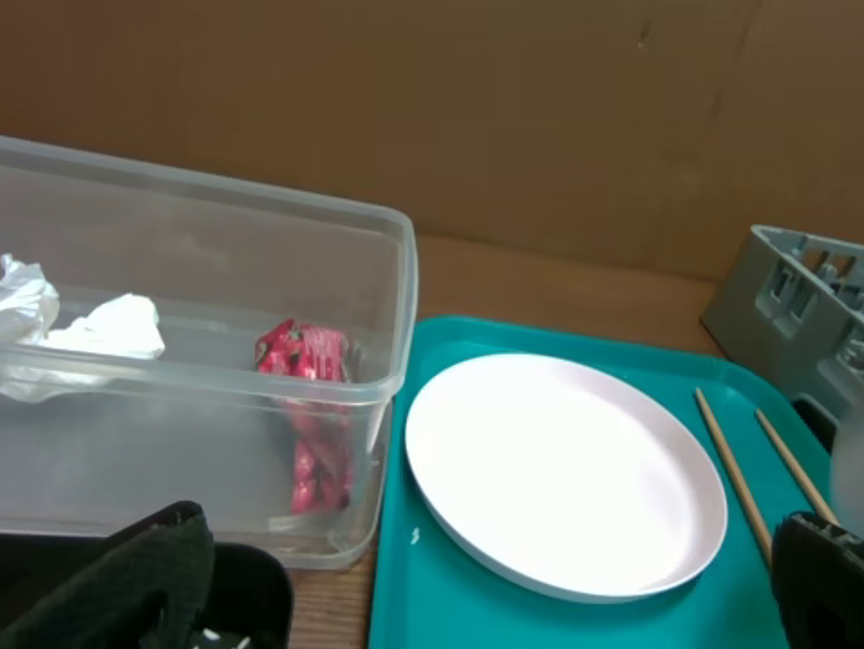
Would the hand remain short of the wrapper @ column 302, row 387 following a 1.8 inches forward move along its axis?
yes
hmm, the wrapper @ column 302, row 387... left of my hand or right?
left
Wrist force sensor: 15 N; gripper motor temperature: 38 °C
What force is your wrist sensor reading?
My wrist force sensor reads 15 N.
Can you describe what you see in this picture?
I see a clear plastic container holding crumpled white and red items, next to a teal tray with a white plate and a pair of wooden sticks, with a grey crate to the right and dark gripper fingers at the bottom edge.
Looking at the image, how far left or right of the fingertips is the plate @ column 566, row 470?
1.7 inches to the right
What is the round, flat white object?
It is a plate.
